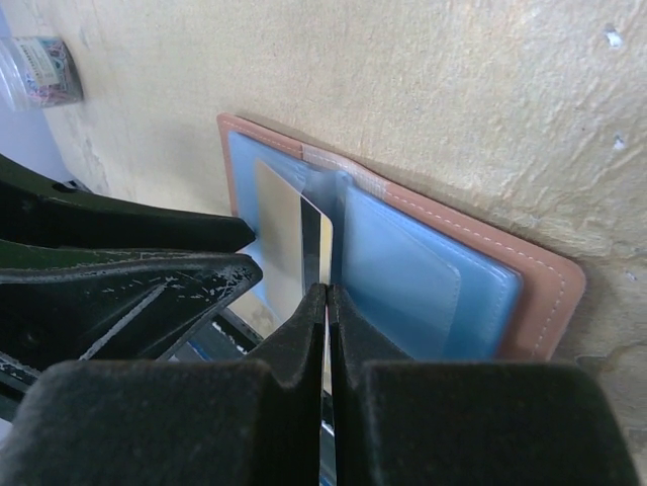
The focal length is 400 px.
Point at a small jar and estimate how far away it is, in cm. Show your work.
Position in the image: (38, 76)
Opposite edges: (38, 37), (42, 107)
Size in pixels = √((42 − 38)² + (107 − 37)²) = 70 px
Actual size ≈ 5.8 cm
Depth = focal length × actual size / size in pixels = 400 × 5.8 / 70 = 33.1 cm
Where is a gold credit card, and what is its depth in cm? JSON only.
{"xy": [295, 233], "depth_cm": 15.6}
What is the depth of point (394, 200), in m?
0.123
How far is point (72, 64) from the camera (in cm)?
35.0
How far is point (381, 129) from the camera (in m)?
0.122
